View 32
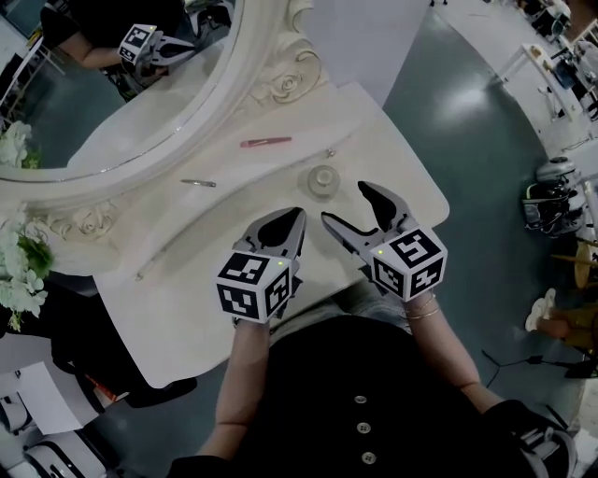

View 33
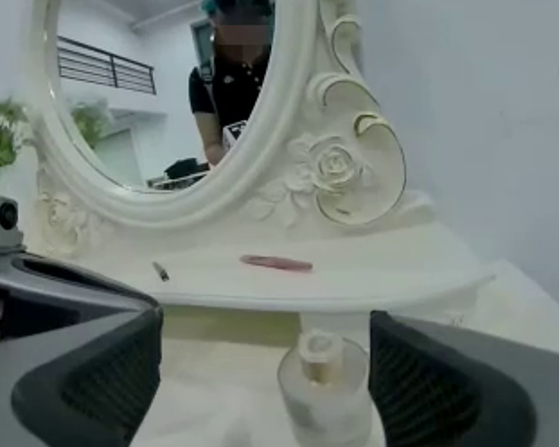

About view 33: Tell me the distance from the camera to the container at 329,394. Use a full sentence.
The container at 329,394 is at a depth of 6.6 in.

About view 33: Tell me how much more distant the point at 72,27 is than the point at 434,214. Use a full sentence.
With the point at 434,214 set to zero depth, the point at 72,27 sits at 92.9 in.

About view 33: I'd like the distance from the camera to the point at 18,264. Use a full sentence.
From the lens, the point at 18,264 is about 4.6 in away.

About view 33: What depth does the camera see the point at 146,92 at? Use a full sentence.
Along the camera's viewing axis, the point at 146,92 is 149.2 in out.

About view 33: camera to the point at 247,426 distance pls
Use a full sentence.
The point at 247,426 is at a depth of 8.7 in.

